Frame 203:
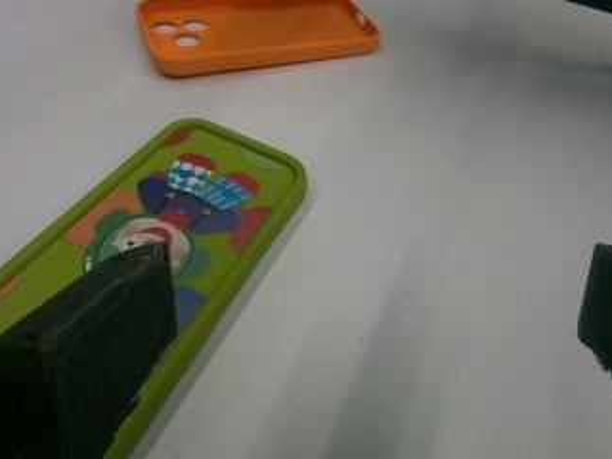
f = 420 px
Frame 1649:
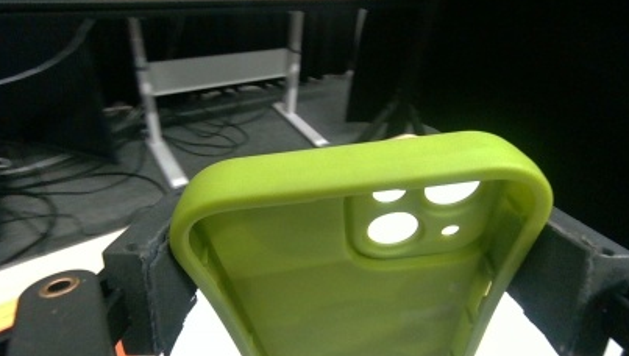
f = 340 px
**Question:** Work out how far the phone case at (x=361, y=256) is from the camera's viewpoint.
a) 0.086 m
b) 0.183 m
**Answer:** a

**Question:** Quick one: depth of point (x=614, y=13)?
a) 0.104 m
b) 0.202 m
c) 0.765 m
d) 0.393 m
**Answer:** c

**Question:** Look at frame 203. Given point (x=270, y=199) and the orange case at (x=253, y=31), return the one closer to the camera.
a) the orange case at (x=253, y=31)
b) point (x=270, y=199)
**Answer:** b

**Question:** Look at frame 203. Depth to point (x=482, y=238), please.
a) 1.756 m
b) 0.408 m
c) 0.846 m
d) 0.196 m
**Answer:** d

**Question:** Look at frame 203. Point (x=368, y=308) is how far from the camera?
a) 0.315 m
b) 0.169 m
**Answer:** b

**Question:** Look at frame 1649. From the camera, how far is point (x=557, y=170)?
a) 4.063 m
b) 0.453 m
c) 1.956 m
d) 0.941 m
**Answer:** d

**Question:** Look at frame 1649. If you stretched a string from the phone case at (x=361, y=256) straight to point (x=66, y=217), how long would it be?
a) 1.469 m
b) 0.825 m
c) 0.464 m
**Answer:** a

